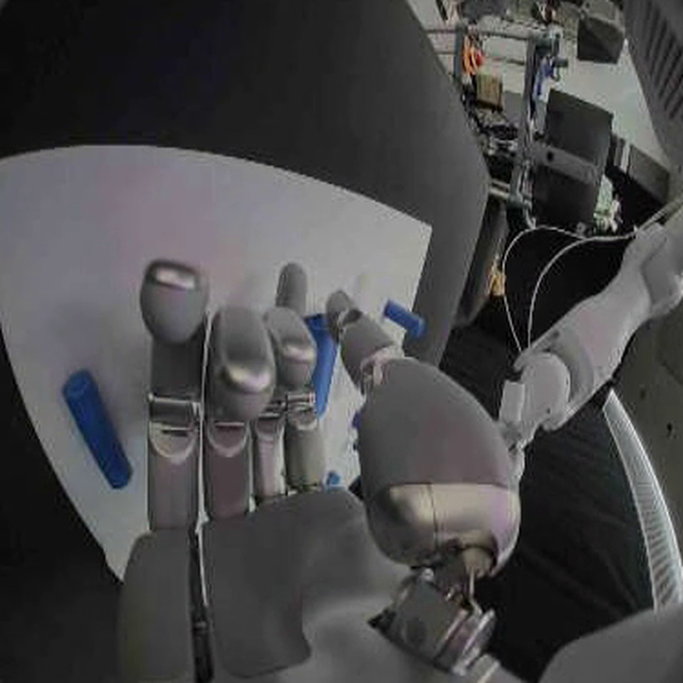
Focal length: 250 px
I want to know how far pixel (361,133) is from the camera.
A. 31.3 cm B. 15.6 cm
B. 15.6 cm
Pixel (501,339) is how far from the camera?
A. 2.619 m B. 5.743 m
A. 2.619 m
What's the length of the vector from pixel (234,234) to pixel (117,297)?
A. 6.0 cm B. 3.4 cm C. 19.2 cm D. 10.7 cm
A. 6.0 cm
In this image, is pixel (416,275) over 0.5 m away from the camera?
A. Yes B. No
B. No
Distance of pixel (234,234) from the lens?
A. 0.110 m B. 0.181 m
A. 0.110 m
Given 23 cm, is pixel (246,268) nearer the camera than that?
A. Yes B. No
A. Yes
